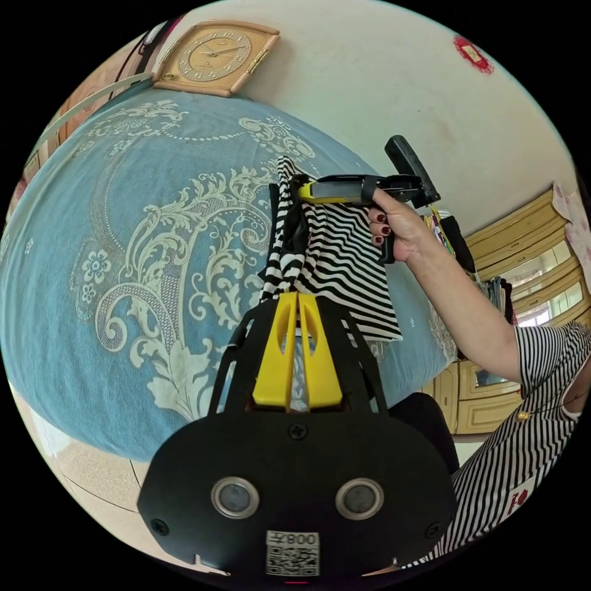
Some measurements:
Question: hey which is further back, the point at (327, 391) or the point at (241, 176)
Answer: the point at (241, 176)

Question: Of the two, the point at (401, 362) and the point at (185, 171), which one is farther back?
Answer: the point at (401, 362)

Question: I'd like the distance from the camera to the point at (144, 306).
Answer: 136 mm

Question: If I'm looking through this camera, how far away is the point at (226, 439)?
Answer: 43 mm

